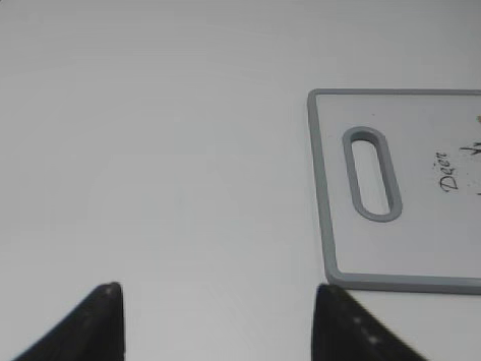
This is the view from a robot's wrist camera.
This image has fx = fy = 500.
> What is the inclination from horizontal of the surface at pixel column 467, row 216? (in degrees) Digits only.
1
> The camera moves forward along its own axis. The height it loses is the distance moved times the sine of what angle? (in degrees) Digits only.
49
